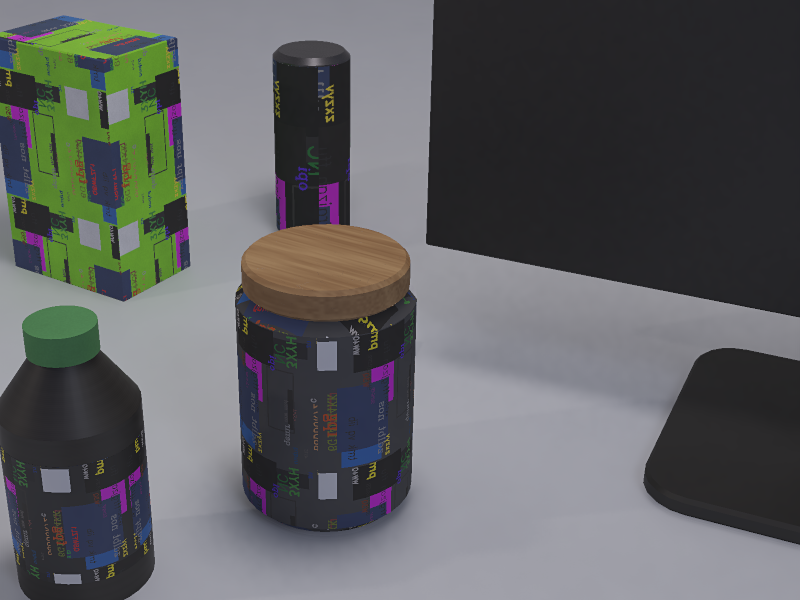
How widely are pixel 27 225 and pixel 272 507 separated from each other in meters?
0.334

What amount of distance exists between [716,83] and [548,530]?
22.8cm

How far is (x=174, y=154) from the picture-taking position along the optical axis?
814mm

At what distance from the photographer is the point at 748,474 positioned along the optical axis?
2.067 ft

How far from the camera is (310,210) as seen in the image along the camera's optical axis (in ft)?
2.897

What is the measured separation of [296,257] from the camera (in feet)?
1.870

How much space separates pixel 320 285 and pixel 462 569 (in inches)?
5.76

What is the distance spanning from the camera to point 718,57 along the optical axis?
0.599 m

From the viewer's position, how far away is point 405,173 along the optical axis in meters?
1.027

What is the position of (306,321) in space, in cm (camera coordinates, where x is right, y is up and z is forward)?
(-4.0, -0.9, 54.7)

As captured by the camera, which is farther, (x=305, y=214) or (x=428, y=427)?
(x=305, y=214)

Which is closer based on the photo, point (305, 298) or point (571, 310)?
point (305, 298)

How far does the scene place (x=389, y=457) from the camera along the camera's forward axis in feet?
1.927

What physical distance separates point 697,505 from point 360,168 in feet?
1.661

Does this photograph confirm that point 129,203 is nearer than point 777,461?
No

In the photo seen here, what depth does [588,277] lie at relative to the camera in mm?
857

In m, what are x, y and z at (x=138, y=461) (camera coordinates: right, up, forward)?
(-0.111, -0.068, 0.535)
